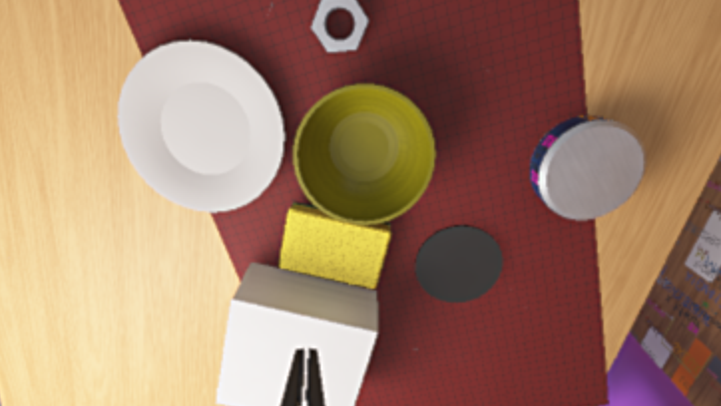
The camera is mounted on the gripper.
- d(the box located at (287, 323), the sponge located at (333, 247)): 8.3 cm
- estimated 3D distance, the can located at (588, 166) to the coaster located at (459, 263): 14.3 cm
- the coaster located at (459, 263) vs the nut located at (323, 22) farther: the coaster
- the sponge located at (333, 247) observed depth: 43.6 cm
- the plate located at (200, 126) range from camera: 42.3 cm
